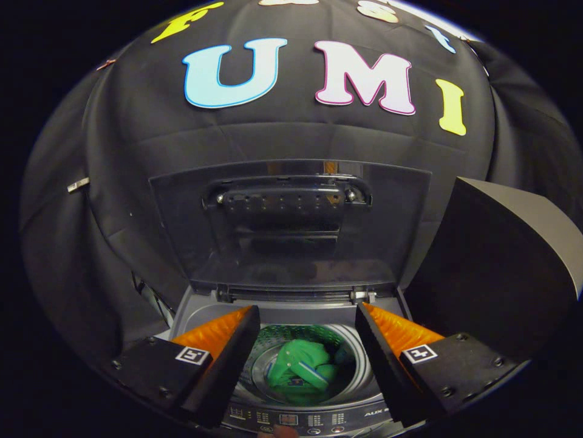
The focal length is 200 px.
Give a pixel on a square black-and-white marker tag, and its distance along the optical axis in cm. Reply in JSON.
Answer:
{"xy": [193, 356], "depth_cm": 6.1}

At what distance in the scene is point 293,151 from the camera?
54.6cm

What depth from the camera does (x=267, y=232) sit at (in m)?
0.243

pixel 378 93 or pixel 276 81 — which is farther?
pixel 378 93

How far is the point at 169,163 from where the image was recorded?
0.510m

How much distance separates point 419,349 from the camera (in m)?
0.057

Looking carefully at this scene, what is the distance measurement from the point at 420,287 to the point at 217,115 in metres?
0.668

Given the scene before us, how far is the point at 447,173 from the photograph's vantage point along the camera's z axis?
24.26 inches

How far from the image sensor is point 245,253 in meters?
0.263

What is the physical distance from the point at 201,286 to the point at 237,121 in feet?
1.560

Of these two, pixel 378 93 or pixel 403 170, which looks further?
pixel 378 93

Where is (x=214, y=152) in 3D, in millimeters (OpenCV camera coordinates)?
(-227, -221, 518)

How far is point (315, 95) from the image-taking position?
46.0 centimetres

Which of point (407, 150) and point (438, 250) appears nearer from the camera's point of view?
point (438, 250)

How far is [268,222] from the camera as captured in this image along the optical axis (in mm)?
232

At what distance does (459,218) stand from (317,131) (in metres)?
0.461

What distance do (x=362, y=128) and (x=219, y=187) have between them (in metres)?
0.509

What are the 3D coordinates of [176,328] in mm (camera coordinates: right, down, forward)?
(-185, 189, 224)
